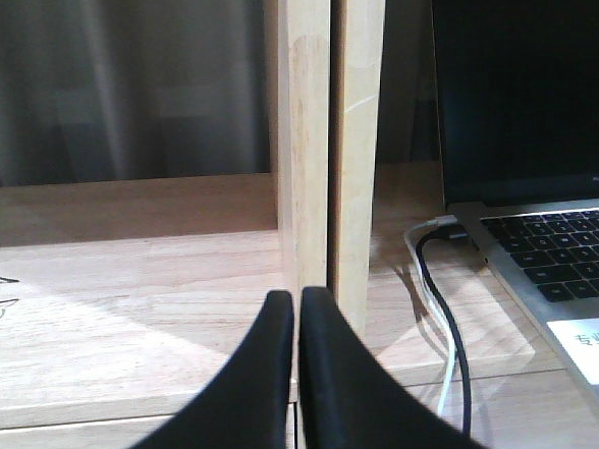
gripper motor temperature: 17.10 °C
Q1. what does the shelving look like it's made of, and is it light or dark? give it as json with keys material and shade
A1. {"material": "wood", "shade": "light"}

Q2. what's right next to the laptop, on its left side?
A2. a white cable and a black cable hang down just left of the laptop.

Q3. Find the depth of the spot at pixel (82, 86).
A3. 0.571 m from the camera.

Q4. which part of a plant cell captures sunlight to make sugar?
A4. the chloroplast

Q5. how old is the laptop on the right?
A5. there's no way to tell the laptop's age from this photo.

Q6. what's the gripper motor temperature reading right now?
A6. the gripper motor temperature reads 17.10 °c.

